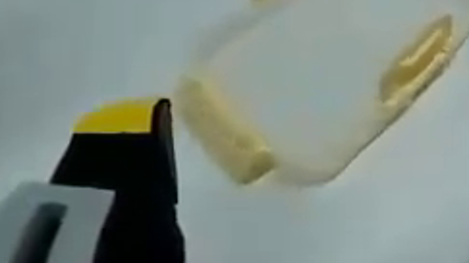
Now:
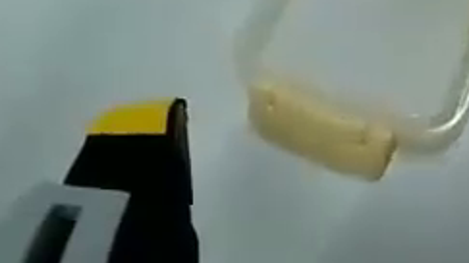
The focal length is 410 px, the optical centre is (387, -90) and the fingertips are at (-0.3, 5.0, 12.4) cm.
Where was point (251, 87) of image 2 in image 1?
[185, 76]
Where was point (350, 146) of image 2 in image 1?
[235, 146]
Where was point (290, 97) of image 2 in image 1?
[210, 92]
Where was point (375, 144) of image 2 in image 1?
[252, 151]
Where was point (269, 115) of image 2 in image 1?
[189, 99]
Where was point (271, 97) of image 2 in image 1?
[196, 87]
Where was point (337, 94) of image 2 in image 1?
[250, 111]
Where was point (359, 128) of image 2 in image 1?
[247, 135]
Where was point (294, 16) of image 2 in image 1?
[246, 42]
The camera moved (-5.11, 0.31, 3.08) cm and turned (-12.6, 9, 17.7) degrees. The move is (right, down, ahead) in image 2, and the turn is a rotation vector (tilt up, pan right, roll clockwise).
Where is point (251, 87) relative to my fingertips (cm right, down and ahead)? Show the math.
In image 1: (185, 76)
Lens distortion: too large to triangulate
Estimated depth ≈ 15.5 cm
Right of the camera ≈ -5.7 cm
Down from the camera ≈ 7.5 cm
From the fingertips = (right, down, depth) − fingertips = (-5.7, 7.5, 15.5) − (-0.3, 5.0, 12.4) = (-5.4, 2.5, 3.1) cm
If I closed now, would that point be between the fingertips? no
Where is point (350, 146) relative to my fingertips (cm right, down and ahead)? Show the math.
In image 1: (235, 146)
Lens distortion: too large to triangulate
Estimated depth ≈ 13.9 cm
Right of the camera ≈ -1.4 cm
Down from the camera ≈ 9.0 cm
From the fingertips = (right, down, depth) − fingertips = (-1.4, 9.0, 13.9) − (-0.3, 5.0, 12.4) = (-1.1, 4.0, 1.5) cm
If I closed now, would that point be between the fingertips? no
